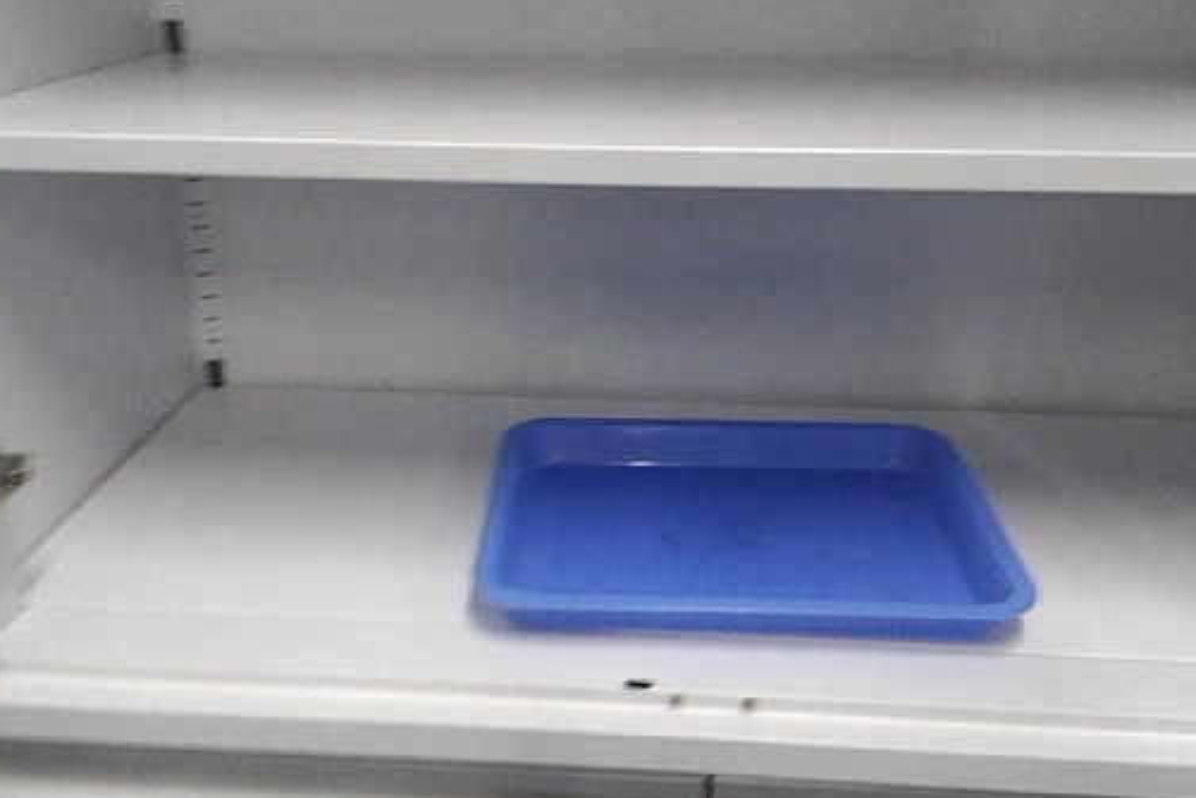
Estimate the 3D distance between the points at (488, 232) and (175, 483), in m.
0.326
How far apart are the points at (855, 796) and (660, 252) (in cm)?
50.2
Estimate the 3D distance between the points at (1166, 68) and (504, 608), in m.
0.639
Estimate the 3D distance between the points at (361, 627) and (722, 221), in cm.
46.9
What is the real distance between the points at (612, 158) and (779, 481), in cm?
34.9
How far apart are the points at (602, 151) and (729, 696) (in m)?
0.296
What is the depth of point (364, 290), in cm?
100.5
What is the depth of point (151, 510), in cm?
83.5
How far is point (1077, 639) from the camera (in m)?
0.698
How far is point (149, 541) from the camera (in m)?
0.794
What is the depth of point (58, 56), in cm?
77.3
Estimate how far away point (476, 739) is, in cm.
64.2
